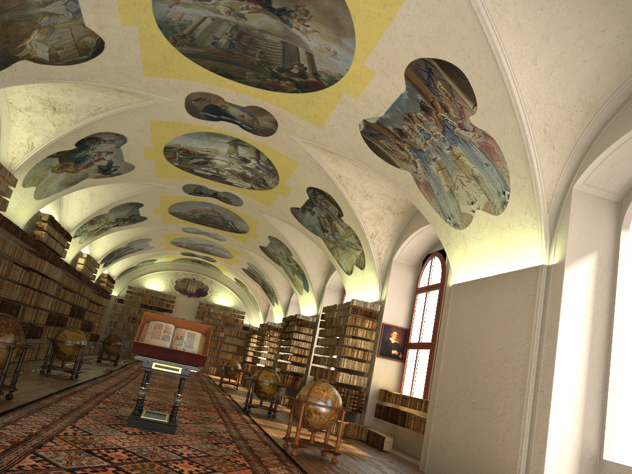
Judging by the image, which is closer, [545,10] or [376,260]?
[545,10]

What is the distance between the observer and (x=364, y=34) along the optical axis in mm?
9447

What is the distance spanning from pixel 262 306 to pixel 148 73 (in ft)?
91.7

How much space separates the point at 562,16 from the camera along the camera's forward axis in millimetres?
7479

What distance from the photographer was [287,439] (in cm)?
1025

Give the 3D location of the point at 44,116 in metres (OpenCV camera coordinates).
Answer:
(-6.95, -3.36, 13.99)

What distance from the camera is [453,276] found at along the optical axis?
12076 millimetres

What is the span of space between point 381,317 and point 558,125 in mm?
8767

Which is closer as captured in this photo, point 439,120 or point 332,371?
point 439,120

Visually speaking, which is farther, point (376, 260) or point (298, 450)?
point (376, 260)

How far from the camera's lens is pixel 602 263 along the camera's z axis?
8.85 metres

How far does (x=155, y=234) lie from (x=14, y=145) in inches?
613

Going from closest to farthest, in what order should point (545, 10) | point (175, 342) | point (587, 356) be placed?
1. point (545, 10)
2. point (587, 356)
3. point (175, 342)

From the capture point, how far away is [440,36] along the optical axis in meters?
8.56

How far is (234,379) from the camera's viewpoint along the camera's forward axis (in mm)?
39063

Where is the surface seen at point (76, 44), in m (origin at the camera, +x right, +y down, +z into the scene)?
(-4.71, -3.99, 10.74)

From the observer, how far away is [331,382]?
20.4 meters

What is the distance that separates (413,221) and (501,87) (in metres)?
7.32

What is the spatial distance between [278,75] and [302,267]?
522 inches

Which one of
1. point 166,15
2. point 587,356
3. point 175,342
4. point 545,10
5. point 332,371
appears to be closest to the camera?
point 545,10

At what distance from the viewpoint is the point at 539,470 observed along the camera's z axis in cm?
808

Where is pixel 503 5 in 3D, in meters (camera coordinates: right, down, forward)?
(2.60, -3.35, 7.58)

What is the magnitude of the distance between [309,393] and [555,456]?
4.26 meters
